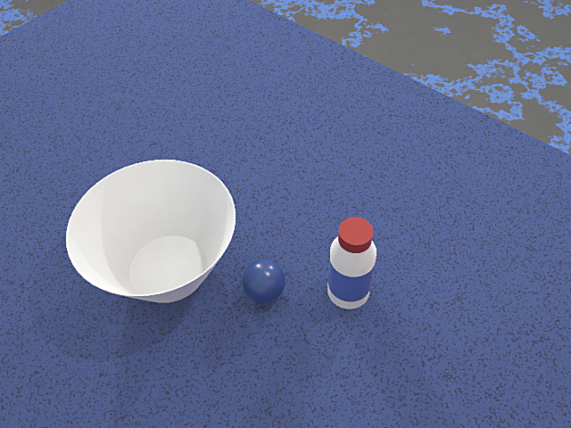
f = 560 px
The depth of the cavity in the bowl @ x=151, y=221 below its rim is 8.1 centimetres.
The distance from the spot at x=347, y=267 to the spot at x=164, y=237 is 21.9 centimetres.
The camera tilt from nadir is 37 deg.
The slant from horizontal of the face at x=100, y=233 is 65 deg.
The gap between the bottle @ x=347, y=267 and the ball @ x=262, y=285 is 4.3 centimetres.
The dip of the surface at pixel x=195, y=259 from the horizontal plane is 0 deg.
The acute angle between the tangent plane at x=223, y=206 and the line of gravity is 24 deg.
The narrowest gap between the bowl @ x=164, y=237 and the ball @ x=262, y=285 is 3.0 centimetres.
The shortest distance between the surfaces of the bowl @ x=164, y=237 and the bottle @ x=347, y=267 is 9.1 centimetres.
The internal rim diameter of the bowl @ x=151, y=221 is 15.5 centimetres.
